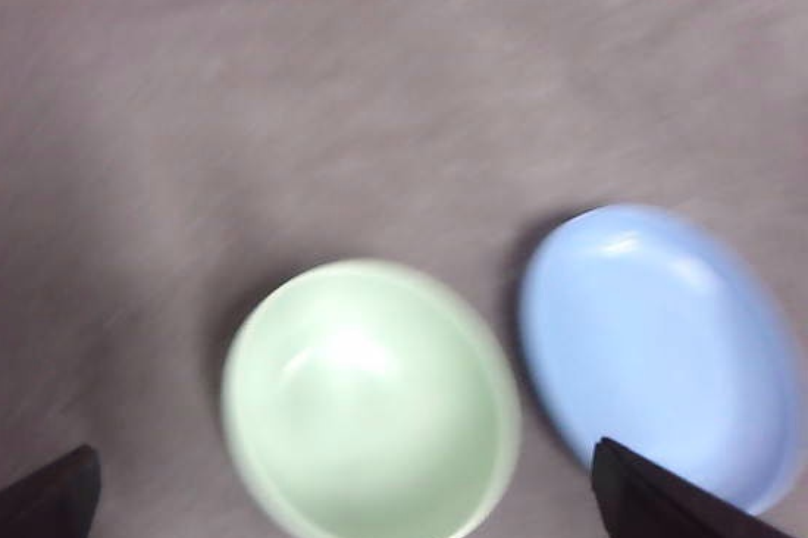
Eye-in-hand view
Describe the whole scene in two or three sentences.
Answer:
A round, pale green bowl and a shallow, oval, light blue dish sit side by side on a greyish-brown surface. Both are empty and have bright reflections on their glossy insides. The dark tips of a gripper show at the lower edge, and the picture is somewhat blurred.
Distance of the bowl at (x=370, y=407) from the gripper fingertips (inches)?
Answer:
9.3 inches
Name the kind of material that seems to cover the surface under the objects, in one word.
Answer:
Fabric
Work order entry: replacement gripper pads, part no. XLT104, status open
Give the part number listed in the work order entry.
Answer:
The part number is XLT104.
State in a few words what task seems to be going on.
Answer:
Gripper reaching toward tableware
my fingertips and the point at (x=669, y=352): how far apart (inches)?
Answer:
14.5 inches
